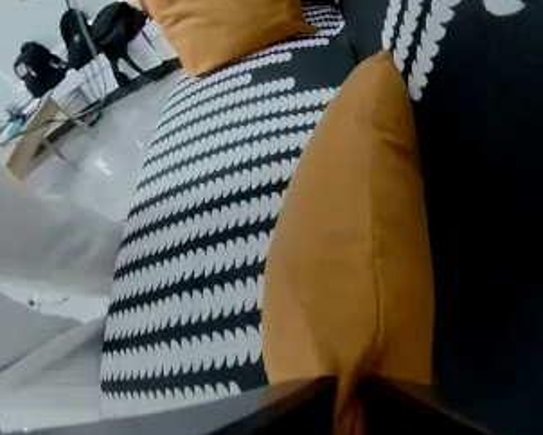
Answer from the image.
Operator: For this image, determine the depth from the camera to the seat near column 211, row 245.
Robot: 41.7 cm
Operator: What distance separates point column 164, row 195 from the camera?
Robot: 52.4 cm
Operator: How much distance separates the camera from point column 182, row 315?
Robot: 37.5 cm
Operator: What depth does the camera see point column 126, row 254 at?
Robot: 49.6 cm
